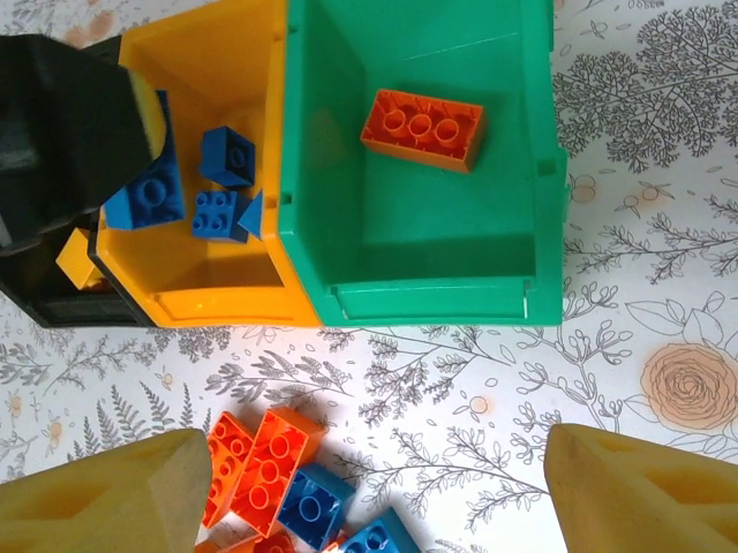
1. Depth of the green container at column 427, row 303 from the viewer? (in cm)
In camera coordinates, the green container at column 427, row 303 has a depth of 21.6 centimeters.
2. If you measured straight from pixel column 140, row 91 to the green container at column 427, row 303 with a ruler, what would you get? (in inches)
Pixel column 140, row 91 and the green container at column 427, row 303 sit about 6.0 inches from each other.
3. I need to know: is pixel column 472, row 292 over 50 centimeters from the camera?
No.
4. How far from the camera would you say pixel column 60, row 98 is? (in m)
From the viewpoint of this photo, pixel column 60, row 98 is 0.151 meters away.
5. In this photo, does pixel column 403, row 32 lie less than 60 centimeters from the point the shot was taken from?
Yes.
